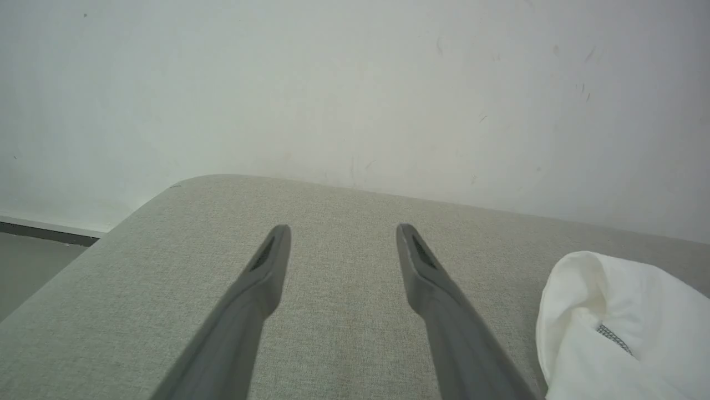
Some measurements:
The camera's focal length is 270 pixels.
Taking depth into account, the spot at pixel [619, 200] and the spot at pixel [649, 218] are 10.8 centimeters apart.
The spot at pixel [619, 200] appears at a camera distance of 59.7 centimeters.
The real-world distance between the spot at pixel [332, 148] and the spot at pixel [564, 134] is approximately 47.4 centimeters.
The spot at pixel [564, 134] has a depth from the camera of 53.5 centimeters.
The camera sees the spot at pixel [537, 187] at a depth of 59.5 centimeters.
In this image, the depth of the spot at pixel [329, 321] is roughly 23.2 centimeters.
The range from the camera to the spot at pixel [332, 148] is 57.9 centimeters.
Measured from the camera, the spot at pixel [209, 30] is 47.3 centimeters away.
